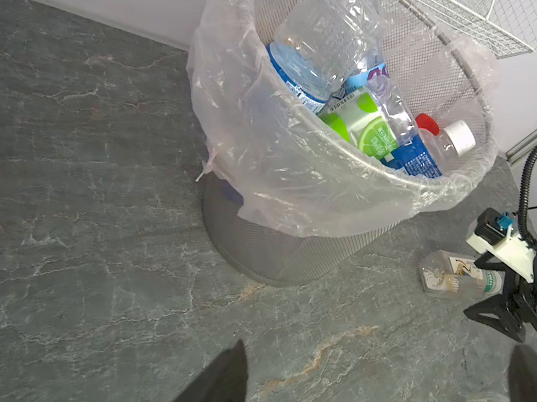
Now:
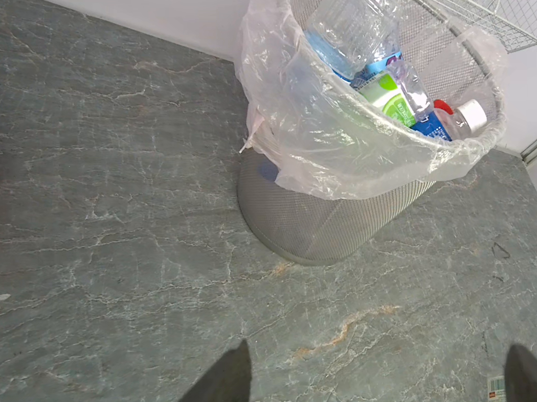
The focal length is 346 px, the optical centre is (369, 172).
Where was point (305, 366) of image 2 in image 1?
[274, 400]
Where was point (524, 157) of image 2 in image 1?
[509, 157]
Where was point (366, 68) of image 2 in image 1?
[345, 82]
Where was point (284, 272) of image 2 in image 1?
[253, 295]
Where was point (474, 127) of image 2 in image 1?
[461, 151]
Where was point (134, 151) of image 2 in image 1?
[84, 162]
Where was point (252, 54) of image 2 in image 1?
[206, 75]
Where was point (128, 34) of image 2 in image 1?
[80, 24]
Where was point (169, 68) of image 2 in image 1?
[127, 63]
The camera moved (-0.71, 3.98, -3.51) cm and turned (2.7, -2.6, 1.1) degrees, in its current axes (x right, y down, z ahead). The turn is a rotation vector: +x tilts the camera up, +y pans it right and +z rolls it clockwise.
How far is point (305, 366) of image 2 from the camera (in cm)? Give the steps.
Match in image 1: (274, 400)
Lens distortion: small, but non-square pixels can throw off triangulation
Depth ≈ 40.5 cm
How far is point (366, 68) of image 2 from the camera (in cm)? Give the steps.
Match in image 1: (345, 82)
Lens distortion: small, but non-square pixels can throw off triangulation
Depth ≈ 34.8 cm
